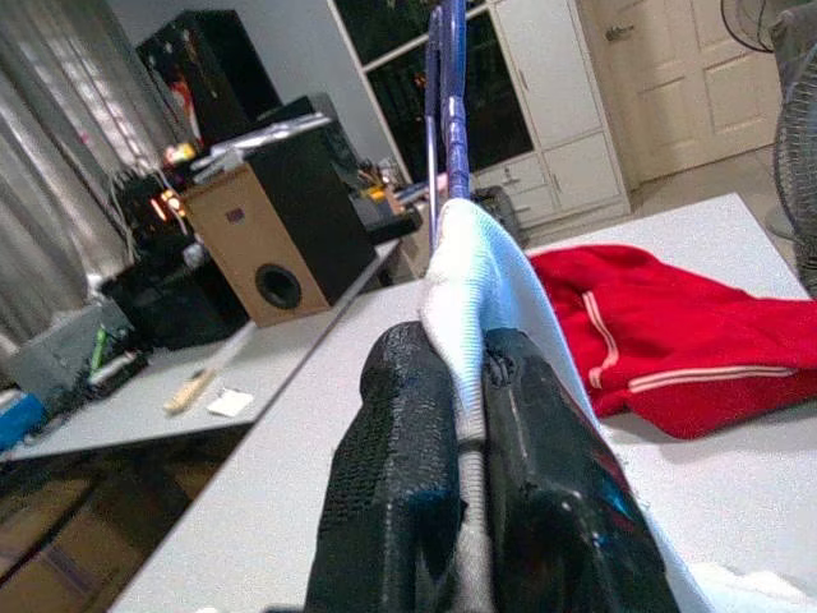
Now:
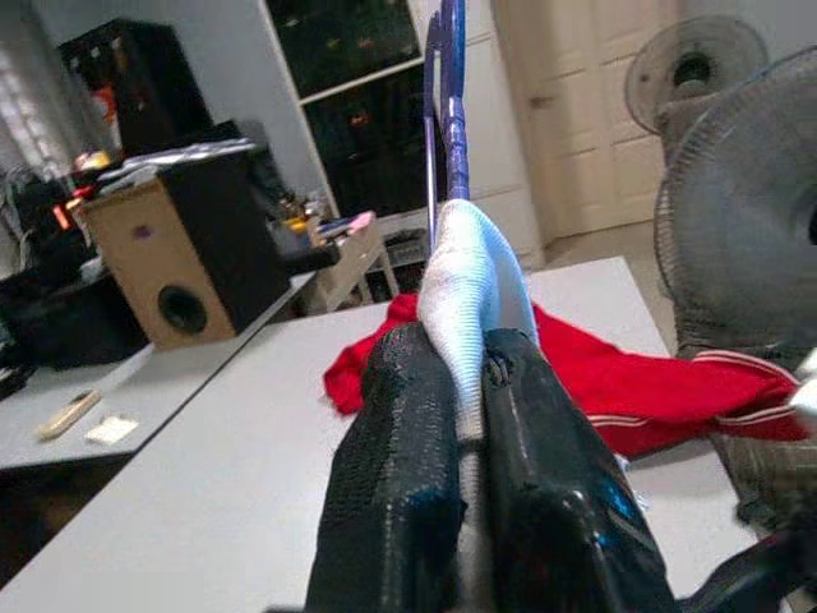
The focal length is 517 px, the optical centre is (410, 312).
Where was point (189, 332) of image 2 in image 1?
[286, 308]
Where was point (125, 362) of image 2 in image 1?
[232, 339]
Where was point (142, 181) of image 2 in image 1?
[231, 167]
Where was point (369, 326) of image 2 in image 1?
hidden
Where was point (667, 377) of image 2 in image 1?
[810, 322]
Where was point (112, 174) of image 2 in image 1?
[202, 162]
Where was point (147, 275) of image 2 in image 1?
[243, 256]
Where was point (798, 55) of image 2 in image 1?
out of view
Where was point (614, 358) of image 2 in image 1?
[746, 303]
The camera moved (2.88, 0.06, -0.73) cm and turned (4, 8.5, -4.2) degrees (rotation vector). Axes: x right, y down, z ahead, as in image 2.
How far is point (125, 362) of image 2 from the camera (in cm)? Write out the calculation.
Match in image 1: (232, 339)
Lens distortion: small
With the camera's turn undone = (232, 339) rotated by (-4, -8.5, 4.2) degrees = (137, 361)
Parallax in x = 137 - 125 = 12 px
Pixels from centre = 137 - 410 = -273 px
Depth = (focal length * move right - pixels from centre * move ahead) / parallax = (517 * 2.88 - (-273) * (-0.73)) / 12 = (1488.96 - 199.29) / 12 = 1289.67 / 12 = 107.5 cm
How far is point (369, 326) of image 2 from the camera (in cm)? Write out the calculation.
Match in image 1: hidden, so can't triangulate
Depth by eye ≈ 88.2 cm
